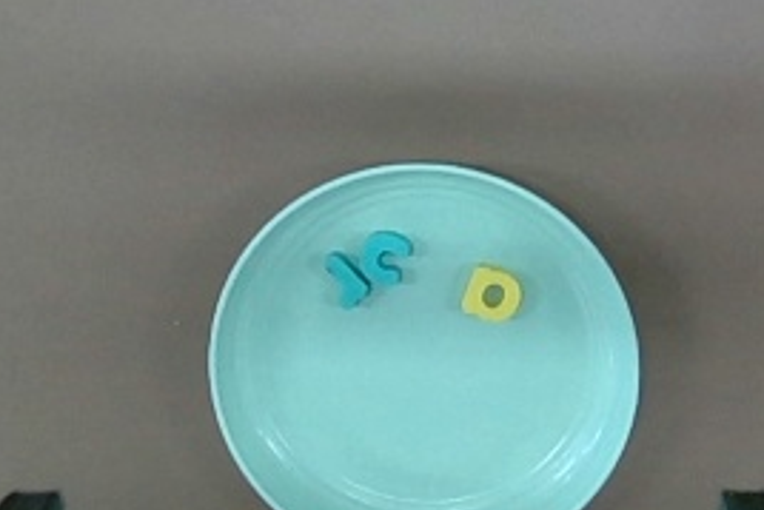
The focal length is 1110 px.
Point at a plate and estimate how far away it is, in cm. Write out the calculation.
Pixel: (420, 434)
Edge pixels: (209, 366), (637, 366)
Size in pixels = 637 - 209 = 428 px
Actual size ≈ 19.7 cm
Distance = focal length × actual size / size in pixels = 1110 × 19.7 / 428 = 51.1 cm
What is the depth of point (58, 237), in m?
0.529
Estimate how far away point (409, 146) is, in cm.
51.6
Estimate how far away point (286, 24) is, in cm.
50.8
